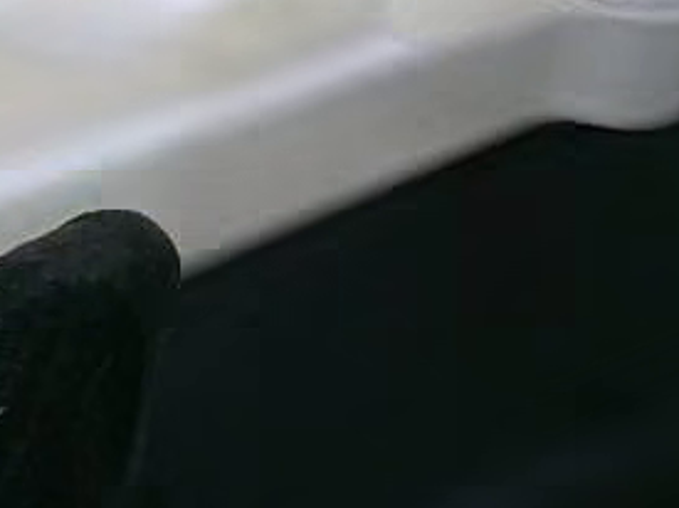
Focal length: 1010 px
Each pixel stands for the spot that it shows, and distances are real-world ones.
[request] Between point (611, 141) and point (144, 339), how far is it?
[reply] 19.3 cm
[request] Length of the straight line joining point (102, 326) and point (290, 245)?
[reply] 14.9 cm
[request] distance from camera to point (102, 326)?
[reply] 8.2 cm
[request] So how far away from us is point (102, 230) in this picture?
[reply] 9.3 cm
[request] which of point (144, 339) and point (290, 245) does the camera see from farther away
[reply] point (290, 245)
